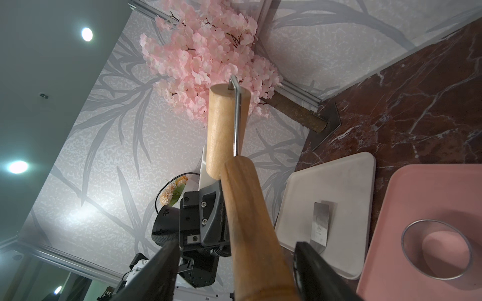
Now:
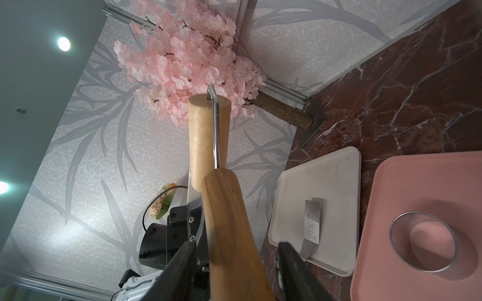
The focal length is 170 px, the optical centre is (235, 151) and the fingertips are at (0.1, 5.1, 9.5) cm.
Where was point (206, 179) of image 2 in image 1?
[226, 165]
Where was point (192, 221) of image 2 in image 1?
[205, 206]
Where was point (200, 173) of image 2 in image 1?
[216, 160]
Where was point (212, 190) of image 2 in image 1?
[232, 175]
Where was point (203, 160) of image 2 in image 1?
[221, 148]
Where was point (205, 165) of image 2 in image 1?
[221, 153]
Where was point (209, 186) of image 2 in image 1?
[230, 171]
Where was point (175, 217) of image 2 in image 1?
[188, 201]
